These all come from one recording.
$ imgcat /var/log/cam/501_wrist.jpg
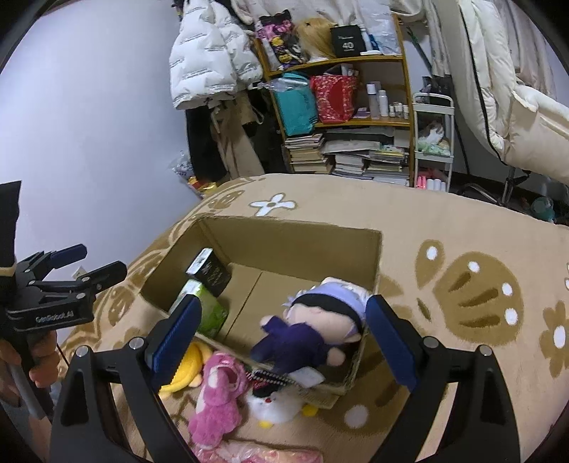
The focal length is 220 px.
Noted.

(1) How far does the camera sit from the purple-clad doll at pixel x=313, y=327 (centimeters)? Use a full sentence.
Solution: From where the picture was taken, the purple-clad doll at pixel x=313, y=327 is about 14.9 cm away.
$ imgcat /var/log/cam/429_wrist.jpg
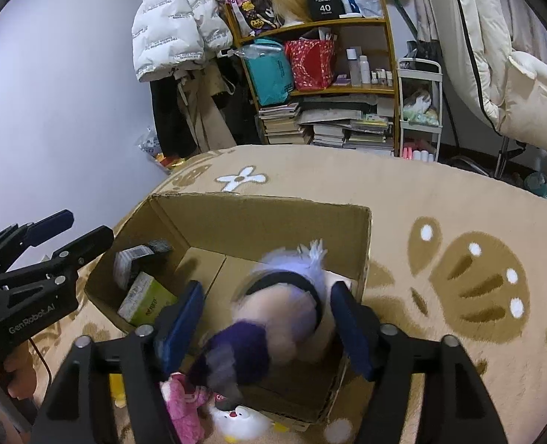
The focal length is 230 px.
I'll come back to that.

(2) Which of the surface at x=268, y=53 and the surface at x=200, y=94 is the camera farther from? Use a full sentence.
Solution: When the surface at x=268, y=53 and the surface at x=200, y=94 are compared by camera distance, the farther is the surface at x=200, y=94.
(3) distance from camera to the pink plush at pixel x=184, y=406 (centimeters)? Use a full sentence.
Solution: The pink plush at pixel x=184, y=406 has a depth from the camera of 13.3 cm.
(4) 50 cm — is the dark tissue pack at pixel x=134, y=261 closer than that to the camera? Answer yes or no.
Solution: Yes
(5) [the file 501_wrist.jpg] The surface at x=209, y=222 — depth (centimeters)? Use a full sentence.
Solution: The surface at x=209, y=222 has a depth from the camera of 29.6 cm.
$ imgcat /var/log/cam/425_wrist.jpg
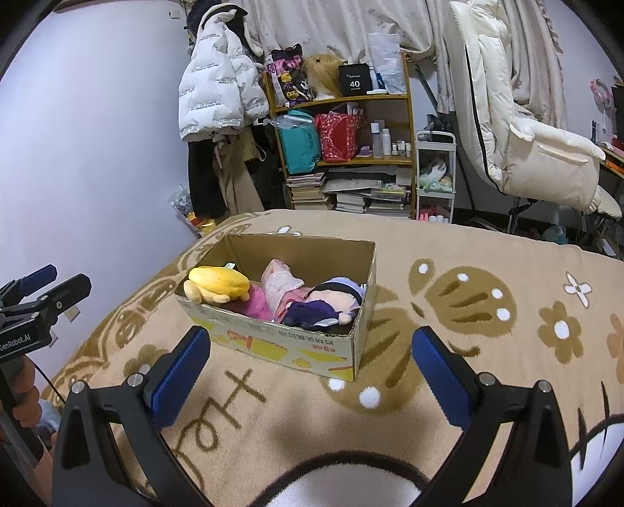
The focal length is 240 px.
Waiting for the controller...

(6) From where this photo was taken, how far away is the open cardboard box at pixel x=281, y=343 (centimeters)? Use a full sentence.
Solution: The z-distance from the camera to the open cardboard box at pixel x=281, y=343 is 24.8 cm.
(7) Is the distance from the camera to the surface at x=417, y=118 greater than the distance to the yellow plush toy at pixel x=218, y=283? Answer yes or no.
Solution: Yes
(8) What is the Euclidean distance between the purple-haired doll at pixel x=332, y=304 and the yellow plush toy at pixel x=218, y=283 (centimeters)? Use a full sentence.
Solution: Measured in 3D, the distance from the purple-haired doll at pixel x=332, y=304 to the yellow plush toy at pixel x=218, y=283 is 13.3 cm.
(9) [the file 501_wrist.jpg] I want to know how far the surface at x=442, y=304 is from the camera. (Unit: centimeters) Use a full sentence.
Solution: The z-distance from the camera to the surface at x=442, y=304 is 21.7 cm.
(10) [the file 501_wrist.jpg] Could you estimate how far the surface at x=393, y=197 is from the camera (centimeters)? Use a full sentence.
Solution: The depth of the surface at x=393, y=197 is 41.0 cm.
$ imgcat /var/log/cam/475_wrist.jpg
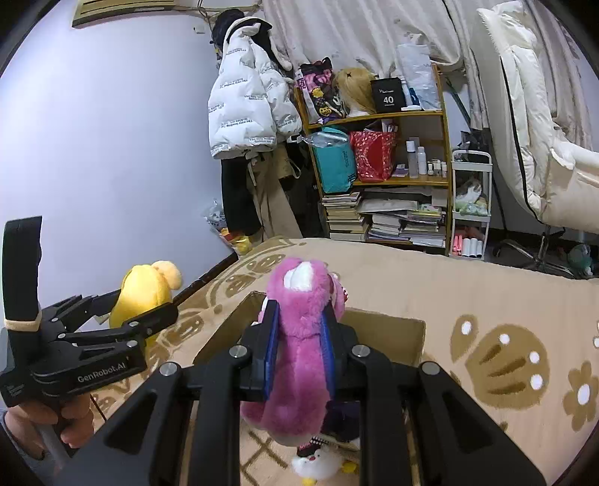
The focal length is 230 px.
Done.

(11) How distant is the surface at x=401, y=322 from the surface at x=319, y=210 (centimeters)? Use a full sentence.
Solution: The actual distance between the surface at x=319, y=210 and the surface at x=401, y=322 is close to 108.9 cm.
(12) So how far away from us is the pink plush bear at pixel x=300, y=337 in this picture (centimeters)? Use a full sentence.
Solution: From where the picture was taken, the pink plush bear at pixel x=300, y=337 is about 10.7 cm away.
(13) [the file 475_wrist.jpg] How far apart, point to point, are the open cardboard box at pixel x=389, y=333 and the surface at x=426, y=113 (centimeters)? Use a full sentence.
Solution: From the open cardboard box at pixel x=389, y=333 to the surface at x=426, y=113 it is 94.1 cm.
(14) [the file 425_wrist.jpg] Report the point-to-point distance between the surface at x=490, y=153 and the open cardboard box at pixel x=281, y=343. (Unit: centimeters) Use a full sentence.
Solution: The real-world distance between the surface at x=490, y=153 and the open cardboard box at pixel x=281, y=343 is approximately 80.0 cm.
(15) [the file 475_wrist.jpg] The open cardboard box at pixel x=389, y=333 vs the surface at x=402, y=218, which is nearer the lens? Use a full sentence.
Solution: Looking at the open cardboard box at pixel x=389, y=333 and the surface at x=402, y=218, the camera sits closer to the open cardboard box at pixel x=389, y=333.
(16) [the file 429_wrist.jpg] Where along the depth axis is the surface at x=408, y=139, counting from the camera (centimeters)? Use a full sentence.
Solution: Looking through the camera, the surface at x=408, y=139 is about 91.9 cm away.
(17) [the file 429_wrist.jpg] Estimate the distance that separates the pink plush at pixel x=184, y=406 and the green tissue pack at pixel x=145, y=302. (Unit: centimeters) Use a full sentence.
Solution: Measured point to point, the pink plush at pixel x=184, y=406 and the green tissue pack at pixel x=145, y=302 are 10.7 cm apart.
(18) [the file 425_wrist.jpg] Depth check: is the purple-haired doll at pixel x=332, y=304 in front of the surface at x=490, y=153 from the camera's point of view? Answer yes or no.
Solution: Yes
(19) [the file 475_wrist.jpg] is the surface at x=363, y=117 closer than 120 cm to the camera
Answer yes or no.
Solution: Yes
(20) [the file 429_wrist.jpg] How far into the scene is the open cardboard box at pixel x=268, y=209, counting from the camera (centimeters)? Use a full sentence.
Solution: Measured from the camera, the open cardboard box at pixel x=268, y=209 is 19.6 cm away.
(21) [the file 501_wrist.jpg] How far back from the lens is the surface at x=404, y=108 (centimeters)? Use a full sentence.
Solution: Measured from the camera, the surface at x=404, y=108 is 79.4 cm away.
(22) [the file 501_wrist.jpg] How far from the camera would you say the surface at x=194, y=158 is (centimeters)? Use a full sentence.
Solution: The surface at x=194, y=158 sits 108.5 cm from the camera.
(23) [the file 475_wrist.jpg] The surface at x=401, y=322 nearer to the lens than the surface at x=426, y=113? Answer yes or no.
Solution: Yes
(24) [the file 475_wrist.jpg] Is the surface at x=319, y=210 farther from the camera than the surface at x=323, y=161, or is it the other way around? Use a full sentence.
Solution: Of the two, the surface at x=319, y=210 and the surface at x=323, y=161, the farther is the surface at x=319, y=210.
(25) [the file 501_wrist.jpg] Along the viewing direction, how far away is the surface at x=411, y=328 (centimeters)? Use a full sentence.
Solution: The range from the camera to the surface at x=411, y=328 is 7.4 cm.
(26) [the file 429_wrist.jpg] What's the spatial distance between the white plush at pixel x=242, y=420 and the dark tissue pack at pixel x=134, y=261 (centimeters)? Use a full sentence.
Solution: A string stretched from the white plush at pixel x=242, y=420 to the dark tissue pack at pixel x=134, y=261 would measure 18.5 cm.
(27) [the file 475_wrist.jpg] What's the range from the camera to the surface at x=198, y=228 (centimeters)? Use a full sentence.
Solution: Looking through the camera, the surface at x=198, y=228 is about 128.1 cm away.
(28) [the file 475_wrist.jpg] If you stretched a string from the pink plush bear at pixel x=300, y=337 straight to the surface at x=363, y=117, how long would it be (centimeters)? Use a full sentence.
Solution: The distance from the pink plush bear at pixel x=300, y=337 to the surface at x=363, y=117 is 106.6 cm.
